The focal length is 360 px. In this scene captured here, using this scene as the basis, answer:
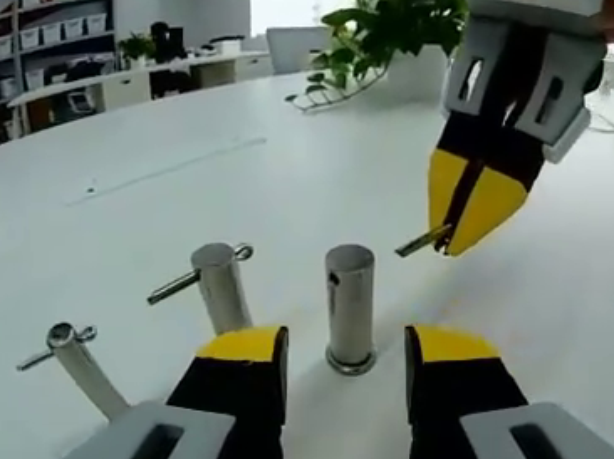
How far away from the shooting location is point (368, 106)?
2.185 feet

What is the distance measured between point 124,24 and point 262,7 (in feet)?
7.07

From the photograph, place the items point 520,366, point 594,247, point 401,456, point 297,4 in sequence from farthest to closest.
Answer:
point 297,4 → point 594,247 → point 520,366 → point 401,456

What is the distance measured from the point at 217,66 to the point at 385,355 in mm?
3700

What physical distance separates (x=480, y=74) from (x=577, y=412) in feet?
0.58

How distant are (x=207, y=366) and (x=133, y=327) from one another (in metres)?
0.13

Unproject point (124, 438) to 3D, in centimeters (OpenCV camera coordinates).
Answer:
(-3.7, 4.4, 5.7)

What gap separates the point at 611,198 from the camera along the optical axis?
0.28m

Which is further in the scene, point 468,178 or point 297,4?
point 297,4

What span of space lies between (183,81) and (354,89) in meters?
3.61

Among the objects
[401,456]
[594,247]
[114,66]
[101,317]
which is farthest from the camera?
[114,66]

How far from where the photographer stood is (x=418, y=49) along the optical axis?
0.61 m

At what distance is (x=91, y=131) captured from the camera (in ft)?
2.12

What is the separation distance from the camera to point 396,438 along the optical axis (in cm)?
13.1

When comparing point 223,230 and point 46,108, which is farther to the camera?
point 46,108

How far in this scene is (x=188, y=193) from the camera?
1.160 feet

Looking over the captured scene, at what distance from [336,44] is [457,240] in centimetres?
65.5

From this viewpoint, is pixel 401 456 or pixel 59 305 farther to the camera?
pixel 59 305

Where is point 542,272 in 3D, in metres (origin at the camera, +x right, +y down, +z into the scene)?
(0.162, 0.036, 0.207)

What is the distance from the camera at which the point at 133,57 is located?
2.70m

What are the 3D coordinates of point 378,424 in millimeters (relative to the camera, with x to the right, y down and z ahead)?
(29, 88, 138)

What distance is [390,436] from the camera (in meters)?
0.13

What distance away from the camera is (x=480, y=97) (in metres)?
0.15
